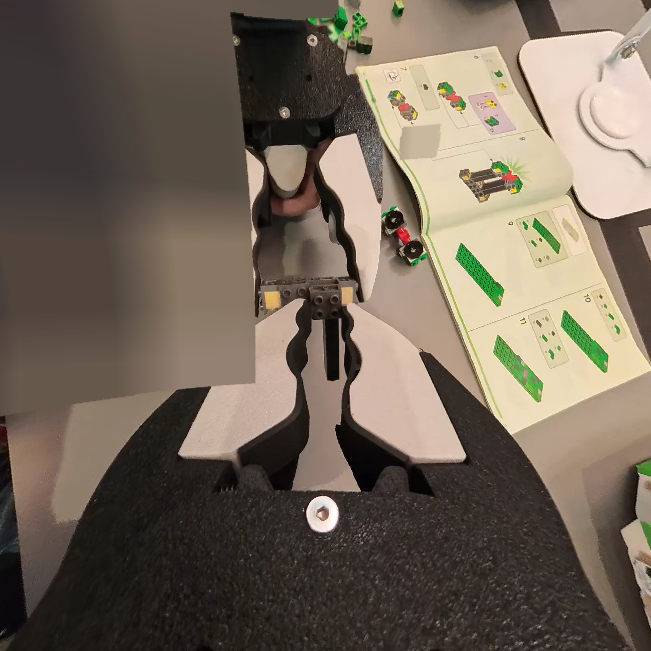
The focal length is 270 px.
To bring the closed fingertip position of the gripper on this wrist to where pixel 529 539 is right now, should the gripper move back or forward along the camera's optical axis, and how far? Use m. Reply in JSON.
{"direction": "back", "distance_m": 0.093}

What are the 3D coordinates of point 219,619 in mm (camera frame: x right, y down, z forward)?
(-15, 41, 38)

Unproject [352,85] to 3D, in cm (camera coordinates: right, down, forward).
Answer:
(1.5, -13.3, 15.1)

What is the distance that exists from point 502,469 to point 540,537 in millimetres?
13

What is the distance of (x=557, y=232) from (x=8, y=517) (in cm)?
60.2

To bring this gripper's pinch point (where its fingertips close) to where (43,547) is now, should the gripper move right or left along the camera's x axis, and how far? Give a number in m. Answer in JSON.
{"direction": "left", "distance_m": 0.197}

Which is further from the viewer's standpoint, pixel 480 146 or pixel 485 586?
pixel 480 146

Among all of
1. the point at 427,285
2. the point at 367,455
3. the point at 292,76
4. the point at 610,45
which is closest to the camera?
the point at 367,455

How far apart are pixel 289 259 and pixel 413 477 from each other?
212 mm

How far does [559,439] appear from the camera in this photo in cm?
25.2

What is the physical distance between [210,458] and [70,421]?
22.1cm

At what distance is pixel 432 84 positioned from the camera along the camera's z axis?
0.293 m

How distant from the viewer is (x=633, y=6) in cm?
35.4

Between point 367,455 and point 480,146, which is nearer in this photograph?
point 367,455

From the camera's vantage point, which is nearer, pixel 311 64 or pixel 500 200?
pixel 311 64

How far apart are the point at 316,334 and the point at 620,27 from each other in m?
0.551

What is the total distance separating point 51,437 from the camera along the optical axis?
201 millimetres

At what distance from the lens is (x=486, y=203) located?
0.266 metres

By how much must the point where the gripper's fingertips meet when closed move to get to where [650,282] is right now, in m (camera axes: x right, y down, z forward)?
(0.346, -0.036, 0.148)

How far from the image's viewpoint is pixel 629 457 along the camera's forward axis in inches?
10.15

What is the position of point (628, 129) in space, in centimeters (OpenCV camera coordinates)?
(33.8, -21.9, 30.5)

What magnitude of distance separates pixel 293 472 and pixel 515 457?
7.55 inches

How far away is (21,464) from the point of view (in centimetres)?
19.6

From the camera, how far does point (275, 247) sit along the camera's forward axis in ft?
0.804

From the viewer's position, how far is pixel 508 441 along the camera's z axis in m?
0.066

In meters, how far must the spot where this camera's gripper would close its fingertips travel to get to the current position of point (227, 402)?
0.079

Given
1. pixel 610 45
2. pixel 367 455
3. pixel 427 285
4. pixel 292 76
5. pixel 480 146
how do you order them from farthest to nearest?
pixel 610 45 > pixel 480 146 > pixel 427 285 > pixel 292 76 > pixel 367 455
